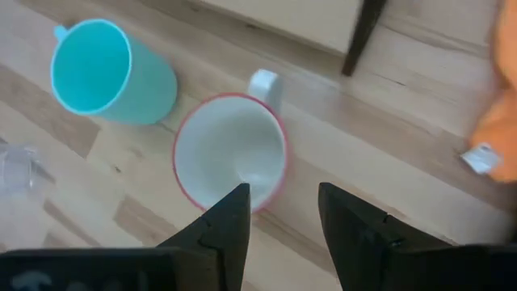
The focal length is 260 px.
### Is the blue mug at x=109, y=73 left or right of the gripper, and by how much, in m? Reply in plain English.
Laterally, the blue mug at x=109, y=73 lies away from the gripper tips by 0.17 meters to the left.

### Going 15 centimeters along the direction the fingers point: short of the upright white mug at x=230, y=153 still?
no

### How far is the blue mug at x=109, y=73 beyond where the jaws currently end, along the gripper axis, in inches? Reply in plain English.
Looking down the gripper's axis, the fingertips are behind the blue mug at x=109, y=73 by 8 inches.

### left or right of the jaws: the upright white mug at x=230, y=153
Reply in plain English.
The lateral correction needed for the upright white mug at x=230, y=153 is to the left.

